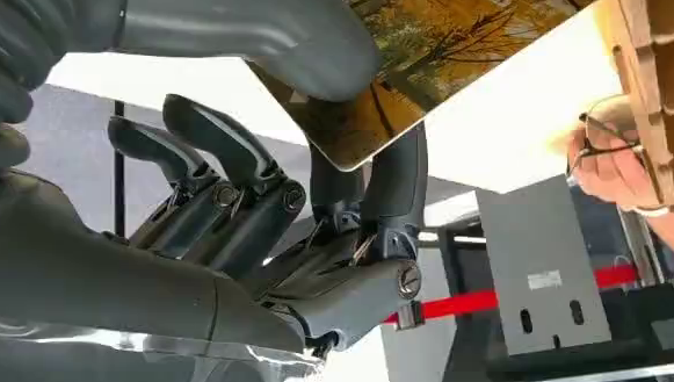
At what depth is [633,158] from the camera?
412 mm

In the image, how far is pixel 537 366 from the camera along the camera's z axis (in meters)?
0.988

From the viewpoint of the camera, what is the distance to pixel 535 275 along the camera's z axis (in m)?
1.045

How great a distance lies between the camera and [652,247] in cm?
124.7

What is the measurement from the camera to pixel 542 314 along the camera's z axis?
101.5 cm

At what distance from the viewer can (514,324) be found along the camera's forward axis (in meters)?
1.037

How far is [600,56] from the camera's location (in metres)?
0.333
